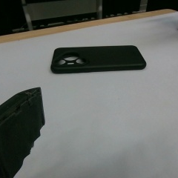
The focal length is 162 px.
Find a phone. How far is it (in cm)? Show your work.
Location: (97, 58)
Endpoints: (51, 61), (142, 57)
Apparent size = √((142 - 51)² + (61 - 57)²) = 91 px
Real size ≈ 16.3 cm
Depth = focal length × real size / apparent size = 162 × 16.3 / 91 = 29.0 cm
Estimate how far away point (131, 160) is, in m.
0.161
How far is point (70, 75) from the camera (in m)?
0.265
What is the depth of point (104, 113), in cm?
20.7
